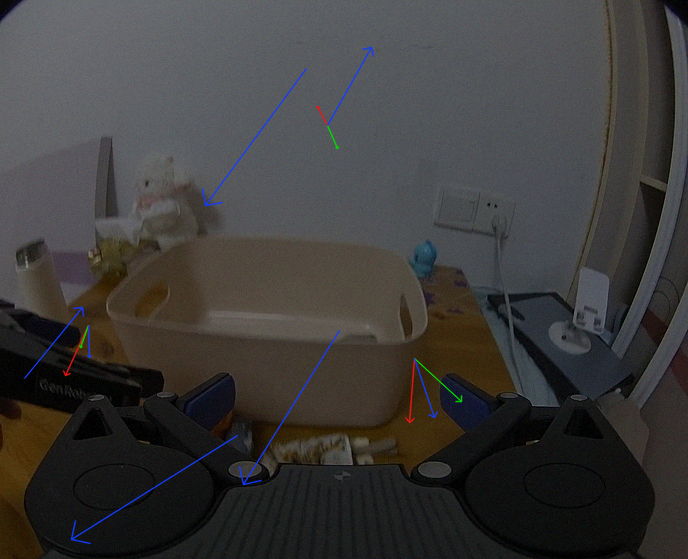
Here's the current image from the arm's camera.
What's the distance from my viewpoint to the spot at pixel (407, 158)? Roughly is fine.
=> 579 mm.
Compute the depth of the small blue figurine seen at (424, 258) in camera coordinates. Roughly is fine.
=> 592 mm.
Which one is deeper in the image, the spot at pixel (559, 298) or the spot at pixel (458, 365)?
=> The spot at pixel (559, 298).
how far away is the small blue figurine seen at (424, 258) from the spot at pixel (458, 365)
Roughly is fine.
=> 260 mm.
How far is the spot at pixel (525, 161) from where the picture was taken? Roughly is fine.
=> 544 mm.
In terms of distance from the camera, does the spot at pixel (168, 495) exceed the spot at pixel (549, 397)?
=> No.
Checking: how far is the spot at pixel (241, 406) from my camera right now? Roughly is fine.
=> 272 mm.
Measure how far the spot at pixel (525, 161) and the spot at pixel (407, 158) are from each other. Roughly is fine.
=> 255 mm.
